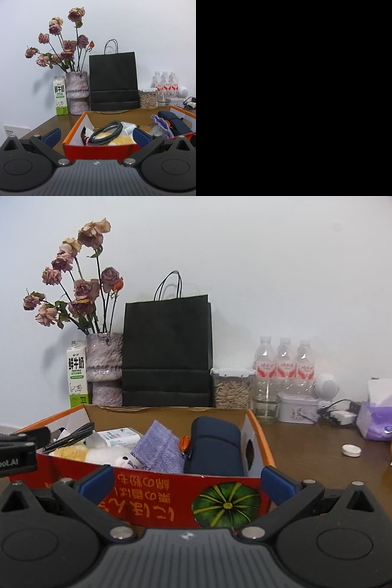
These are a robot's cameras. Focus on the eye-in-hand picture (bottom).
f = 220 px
Operator: Depth of the cardboard box at (158, 490) from the viewer? (in centimetres) A rough figure will do. Number only.
Robot: 17
Operator: Depth of the point at (93, 284) from the viewer? (in centimetres) A rough figure will do. Number only.
Robot: 52
Operator: Depth of the point at (147, 276) from the viewer? (in centimetres) A rough figure will do. Number only.
Robot: 68
Operator: Depth of the point at (250, 440) from the viewer? (in centimetres) A rough figure will do. Number only.
Robot: 30
Operator: Depth of the point at (0, 354) from the viewer? (in centimetres) A rough figure will do. Number only.
Robot: 86
